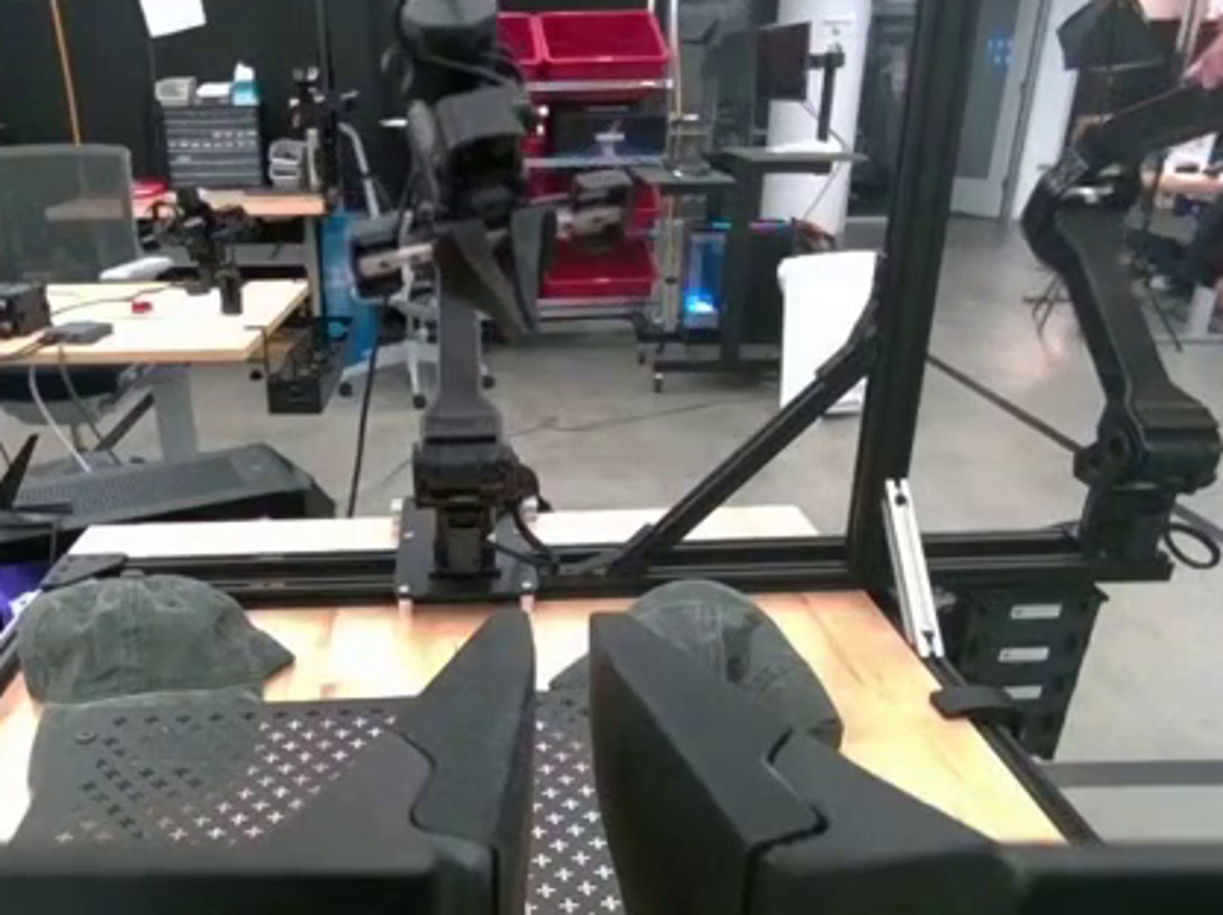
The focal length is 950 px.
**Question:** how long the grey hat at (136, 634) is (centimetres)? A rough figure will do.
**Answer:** It measures roughly 18 centimetres.

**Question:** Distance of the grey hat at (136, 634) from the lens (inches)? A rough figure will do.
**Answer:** 27 inches.

